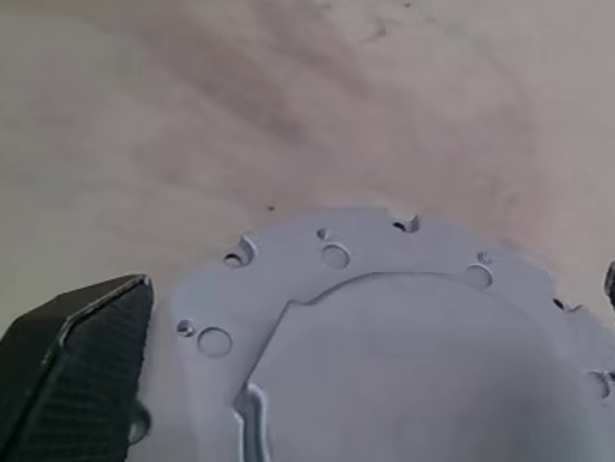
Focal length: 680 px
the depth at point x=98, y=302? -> 8.4 cm
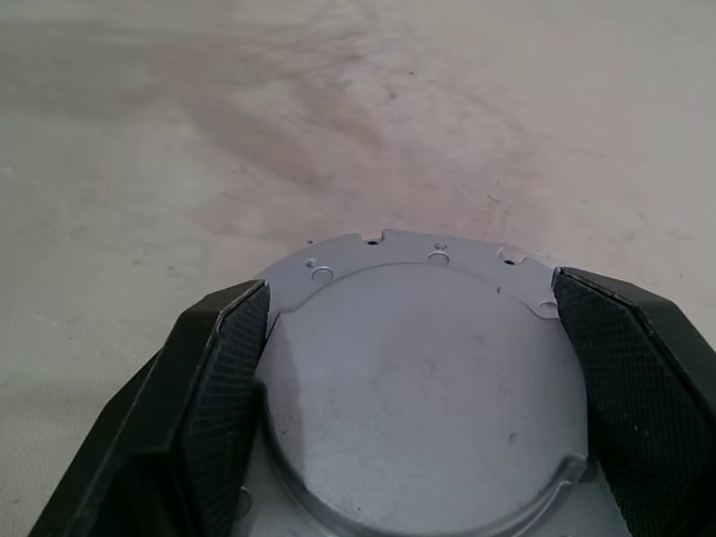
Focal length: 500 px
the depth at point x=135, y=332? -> 12.0 cm
